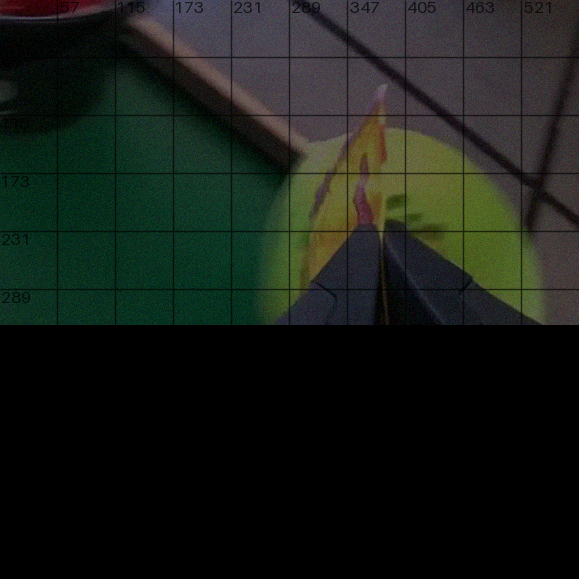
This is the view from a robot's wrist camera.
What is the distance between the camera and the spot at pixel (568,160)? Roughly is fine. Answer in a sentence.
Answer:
The spot at pixel (568,160) is at a depth of 202 centimetres.
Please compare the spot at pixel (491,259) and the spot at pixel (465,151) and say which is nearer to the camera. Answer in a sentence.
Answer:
In the depth comparison of the spot at pixel (491,259) and the spot at pixel (465,151), the closer one is the spot at pixel (491,259).
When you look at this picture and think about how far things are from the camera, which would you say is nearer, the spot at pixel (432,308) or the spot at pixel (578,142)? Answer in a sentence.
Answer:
In the comparison between the spot at pixel (432,308) and the spot at pixel (578,142), the closer to the camera is the spot at pixel (432,308).
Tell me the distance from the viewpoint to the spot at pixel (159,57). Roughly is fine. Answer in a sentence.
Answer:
The range from the camera to the spot at pixel (159,57) is 36 centimetres.
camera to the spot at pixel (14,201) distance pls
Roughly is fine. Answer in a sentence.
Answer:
The estimated depth of the spot at pixel (14,201) from the camera is 29 centimetres.
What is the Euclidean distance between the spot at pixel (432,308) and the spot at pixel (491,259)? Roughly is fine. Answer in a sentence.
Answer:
Measured point to point, the spot at pixel (432,308) and the spot at pixel (491,259) are 22 centimetres apart.
